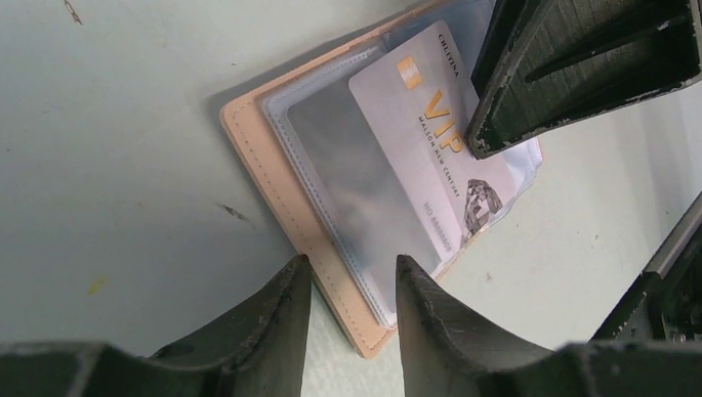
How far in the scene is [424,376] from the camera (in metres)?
0.080

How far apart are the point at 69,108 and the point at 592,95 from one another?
172mm

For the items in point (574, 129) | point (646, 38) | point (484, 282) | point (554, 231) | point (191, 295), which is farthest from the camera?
point (574, 129)

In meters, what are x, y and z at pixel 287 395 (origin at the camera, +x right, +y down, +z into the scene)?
(-0.014, 0.043, 0.093)

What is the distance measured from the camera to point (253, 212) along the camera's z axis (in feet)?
0.473

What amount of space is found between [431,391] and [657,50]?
0.493 ft

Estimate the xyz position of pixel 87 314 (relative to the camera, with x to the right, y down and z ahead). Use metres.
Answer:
(-0.069, 0.031, 0.115)

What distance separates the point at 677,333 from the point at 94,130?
40.6 cm

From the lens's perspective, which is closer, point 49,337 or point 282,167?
point 49,337

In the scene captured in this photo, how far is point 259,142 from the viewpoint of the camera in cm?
14.1

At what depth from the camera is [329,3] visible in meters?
0.167

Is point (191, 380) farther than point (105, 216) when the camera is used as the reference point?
No

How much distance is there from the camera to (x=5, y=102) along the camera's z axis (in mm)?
108

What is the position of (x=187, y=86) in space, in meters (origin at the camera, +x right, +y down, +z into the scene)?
(-0.049, -0.034, 0.134)

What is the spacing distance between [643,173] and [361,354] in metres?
0.294

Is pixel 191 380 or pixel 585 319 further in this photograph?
pixel 585 319

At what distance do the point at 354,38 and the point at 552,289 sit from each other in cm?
18.1

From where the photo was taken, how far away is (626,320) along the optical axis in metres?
0.303

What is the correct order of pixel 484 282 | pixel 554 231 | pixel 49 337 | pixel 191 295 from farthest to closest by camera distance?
pixel 554 231 → pixel 484 282 → pixel 191 295 → pixel 49 337

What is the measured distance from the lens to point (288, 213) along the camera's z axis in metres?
0.146

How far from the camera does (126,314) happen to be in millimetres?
120

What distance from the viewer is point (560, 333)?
0.254 meters

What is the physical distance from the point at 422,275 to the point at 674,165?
0.375 meters
